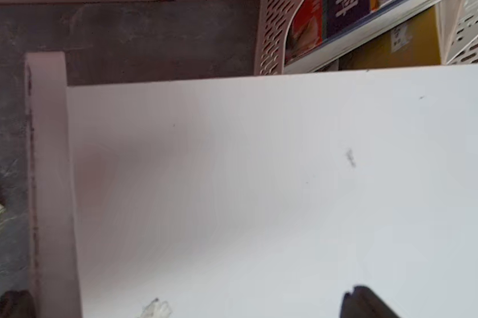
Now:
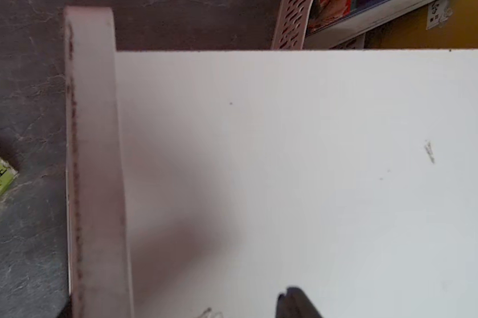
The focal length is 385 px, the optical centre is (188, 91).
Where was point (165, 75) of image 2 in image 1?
[120, 106]
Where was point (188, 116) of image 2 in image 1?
[140, 139]
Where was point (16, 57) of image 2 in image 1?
[1, 96]
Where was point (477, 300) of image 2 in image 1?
[396, 285]
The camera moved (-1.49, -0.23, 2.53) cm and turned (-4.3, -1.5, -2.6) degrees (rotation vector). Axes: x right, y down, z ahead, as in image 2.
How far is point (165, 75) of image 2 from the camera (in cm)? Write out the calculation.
Same point in image 1: (120, 106)
Lens distortion: small
Without the rotation = (120, 106) rotated by (4.3, 1.5, 2.6) degrees = (130, 74)
Shift in x = 130 - 165 = -35 px
Pixels from centre = 130 - 188 = -58 px
Depth = (focal length × move right - pixels from centre × move ahead) / shift = (385 × (-1.49) - (-58) × 2.53) / (-35) = (-573.65 - (-146.74)) / (-35) = -426.91 / (-35) = 12.2 cm
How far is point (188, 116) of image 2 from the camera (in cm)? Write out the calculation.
Same point in image 1: (140, 139)
Lens distortion: small
Without the rotation = (140, 139) rotated by (4.3, 1.5, 2.6) degrees = (149, 108)
Shift in x = 149 - 188 = -39 px
Pixels from centre = 149 - 188 = -39 px
Depth = (focal length × move right - pixels from centre × move ahead) / shift = (385 × (-1.49) - (-39) × 2.53) / (-39) = (-573.65 - (-98.67)) / (-39) = -474.98 / (-39) = 12.2 cm
